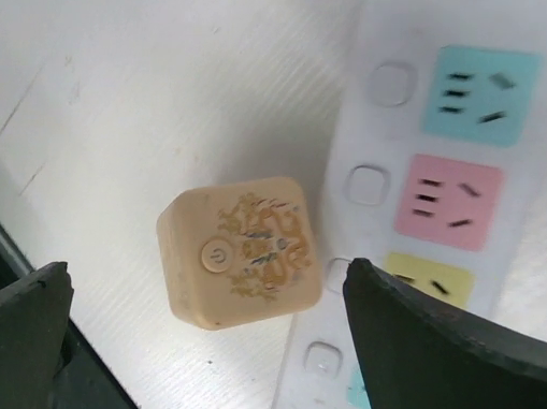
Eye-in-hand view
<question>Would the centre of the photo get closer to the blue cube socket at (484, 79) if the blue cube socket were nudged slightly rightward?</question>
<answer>No</answer>
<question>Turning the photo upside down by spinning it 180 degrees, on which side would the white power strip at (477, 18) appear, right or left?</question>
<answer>Left</answer>
